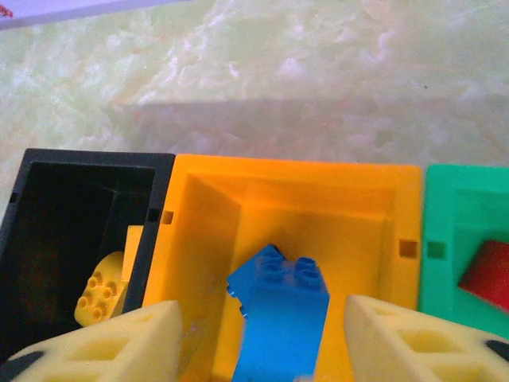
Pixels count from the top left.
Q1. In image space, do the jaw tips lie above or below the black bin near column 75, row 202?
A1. below

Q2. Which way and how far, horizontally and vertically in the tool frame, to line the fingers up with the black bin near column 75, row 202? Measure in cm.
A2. left 14.1cm and down 3.5cm

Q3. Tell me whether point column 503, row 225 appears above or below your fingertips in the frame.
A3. above

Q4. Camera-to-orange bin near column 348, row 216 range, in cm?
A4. 20.0cm

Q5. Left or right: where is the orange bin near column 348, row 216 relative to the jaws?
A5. right

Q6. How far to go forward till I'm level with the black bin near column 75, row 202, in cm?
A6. 14.2cm

